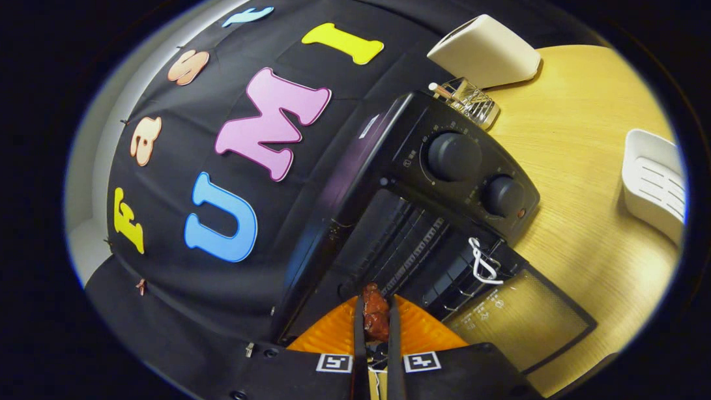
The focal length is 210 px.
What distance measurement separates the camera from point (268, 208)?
68.2 centimetres

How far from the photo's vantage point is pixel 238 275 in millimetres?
709

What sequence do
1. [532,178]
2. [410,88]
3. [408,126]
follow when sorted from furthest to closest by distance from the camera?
[410,88], [532,178], [408,126]

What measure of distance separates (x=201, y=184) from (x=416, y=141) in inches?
31.81

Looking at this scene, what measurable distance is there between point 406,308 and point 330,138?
61.9 centimetres

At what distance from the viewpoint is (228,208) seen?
2.207 ft

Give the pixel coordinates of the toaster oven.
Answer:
(406,228)

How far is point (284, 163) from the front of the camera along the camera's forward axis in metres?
0.656

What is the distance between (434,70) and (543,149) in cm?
61.8

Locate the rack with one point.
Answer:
[406, 255]

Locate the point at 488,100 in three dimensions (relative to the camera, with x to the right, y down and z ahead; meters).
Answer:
(0.232, -0.213, 0.289)

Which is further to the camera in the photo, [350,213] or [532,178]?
[532,178]

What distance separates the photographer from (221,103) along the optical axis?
1.930 ft

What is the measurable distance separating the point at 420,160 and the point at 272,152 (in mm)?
619

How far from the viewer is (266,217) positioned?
68.7 centimetres

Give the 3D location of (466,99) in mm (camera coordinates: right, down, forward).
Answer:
(193, -213, 305)

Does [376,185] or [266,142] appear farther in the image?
[266,142]

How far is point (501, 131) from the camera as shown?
0.277 meters

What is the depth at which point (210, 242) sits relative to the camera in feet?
2.249
